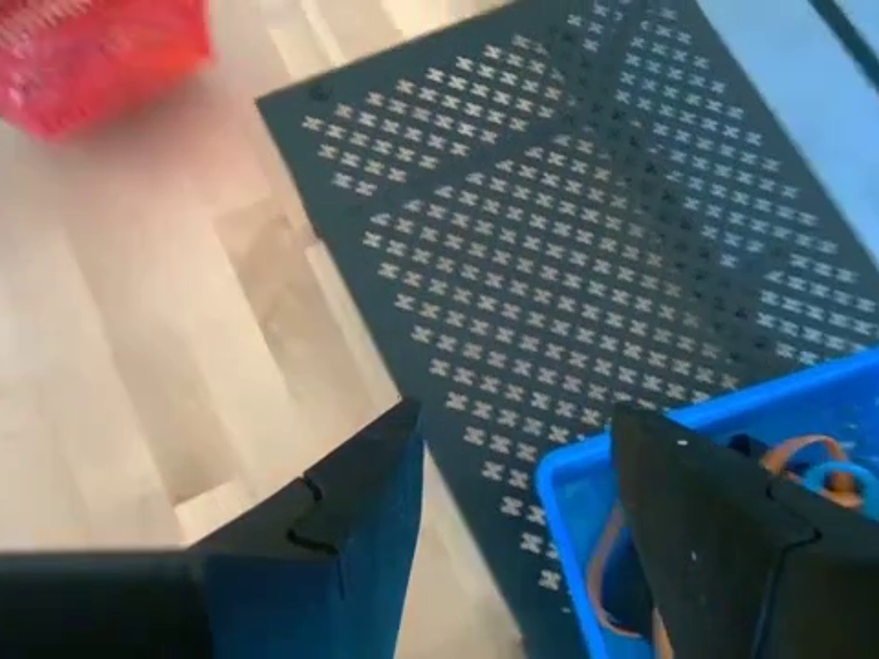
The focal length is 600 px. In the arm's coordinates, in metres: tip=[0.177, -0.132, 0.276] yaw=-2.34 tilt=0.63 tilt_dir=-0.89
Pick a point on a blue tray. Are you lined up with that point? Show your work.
Blue tray: at (733, 410)
Where the gripper would land, going straight down: (467, 460)
Error right in the image ≈ 0.092 m
Error up in the image ≈ 0.015 m
Image right, in the arm's axes = (cos(yaw), sin(yaw)) = (cos(-2.34), sin(-2.34)) = (-0.696, -0.718)
Image up, in the arm's axes = (-sin(yaw), cos(yaw)) = (0.718, -0.696)
Move = error right × image right + error up × image up = 0.092 × (-0.696, -0.718) + 0.015 × (0.718, -0.696) = (-0.053, -0.076) m
Target = tip + move = (0.177, -0.132) + (-0.053, -0.076) = (0.124, -0.208) m
Distance to move = √((-0.053)² + (-0.076)²) = 0.093 m
Lined up (within 0.02 m)? 0.093 ≥ 0.02, so no
